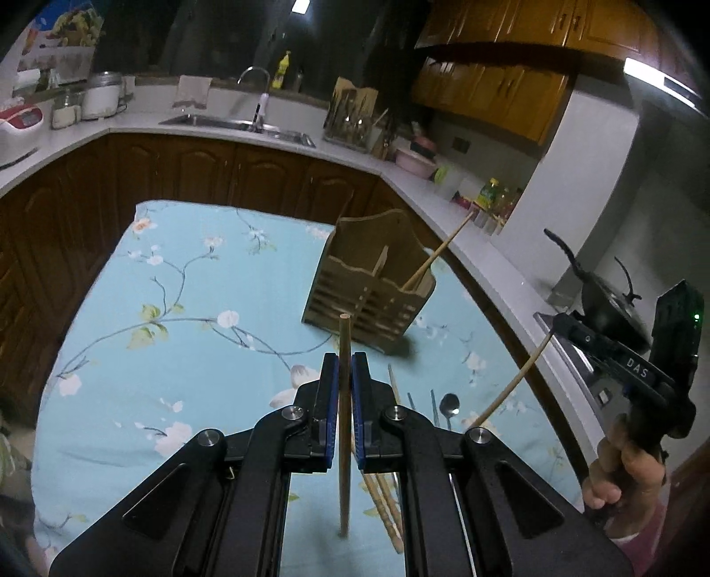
Question: What is the true 3D distance from the point at column 287, row 208 to the slatted holder at column 371, row 284?
(A) 0.19 m
(B) 0.34 m
(C) 1.12 m
(D) 0.62 m
Answer: C

Question: From the camera's point of view, is the slatted holder at column 371, row 284 more than 0.7 m away?
(A) Yes
(B) No
Answer: B

Question: Please tell me the depth of the point at column 252, row 202 as seen from the camera.
(A) 2.59 m
(B) 1.27 m
(C) 0.31 m
(D) 0.62 m
Answer: B

Question: Please estimate how far the point at column 243, row 191 lies from the point at column 275, row 98.
(A) 1.80 m
(B) 0.73 m
(C) 0.46 m
(D) 1.14 m
Answer: B

